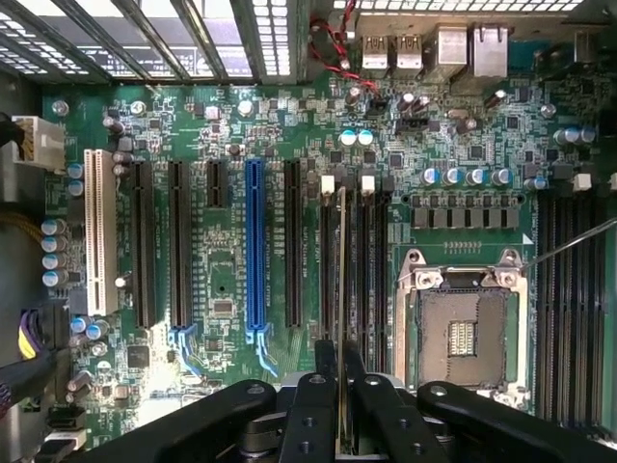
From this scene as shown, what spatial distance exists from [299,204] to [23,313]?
0.15 m

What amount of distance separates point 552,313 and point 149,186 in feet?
0.78

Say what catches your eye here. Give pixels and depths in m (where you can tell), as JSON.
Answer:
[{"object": "ram", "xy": [341, 260]}, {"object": "motherboard", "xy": [222, 145], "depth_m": 0.209}]

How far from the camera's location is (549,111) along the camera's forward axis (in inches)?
8.35

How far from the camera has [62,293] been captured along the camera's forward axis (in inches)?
8.16

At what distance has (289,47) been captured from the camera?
0.17 m

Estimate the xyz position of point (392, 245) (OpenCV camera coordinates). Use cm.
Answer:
(4.8, 0.5, 21.3)

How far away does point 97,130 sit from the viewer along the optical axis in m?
0.21

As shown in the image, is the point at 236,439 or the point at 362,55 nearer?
the point at 236,439

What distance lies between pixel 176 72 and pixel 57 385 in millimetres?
175

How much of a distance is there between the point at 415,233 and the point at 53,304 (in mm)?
197

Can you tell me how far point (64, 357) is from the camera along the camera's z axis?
201mm

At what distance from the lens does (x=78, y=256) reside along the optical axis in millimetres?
207

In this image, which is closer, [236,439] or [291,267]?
[236,439]

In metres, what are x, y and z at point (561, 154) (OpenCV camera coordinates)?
(0.145, -0.046, 0.215)

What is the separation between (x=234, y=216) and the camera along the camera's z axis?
21.0cm

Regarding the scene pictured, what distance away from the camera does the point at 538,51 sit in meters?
0.20
